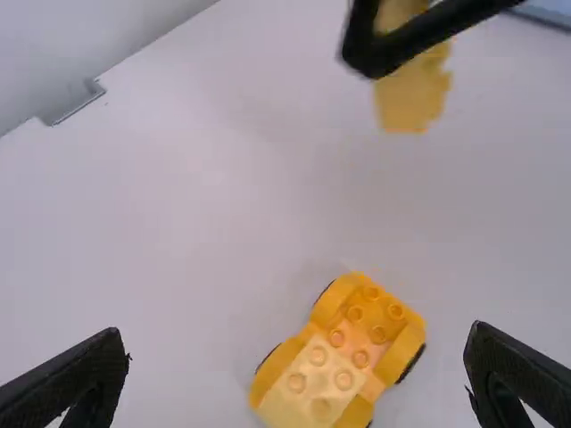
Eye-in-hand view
**If the image is split into two equal columns numbered 0 and 1 from the right, which holds the pale yellow curved block at 411,94, column 1 or column 0?**
column 0

**If the pale yellow curved block at 411,94 slid straight toward the gripper, which way would it move across this image, right or left?**
left

**For a loop over y counting down from height-1 in top-left-origin pixel coordinates, which is reached first, the pale yellow curved block at 411,94 or the yellow toy car?**
the yellow toy car

**If a banner gradually covered the image from the top down, which of the yellow toy car or the pale yellow curved block at 411,94 would be hidden first?**
the pale yellow curved block

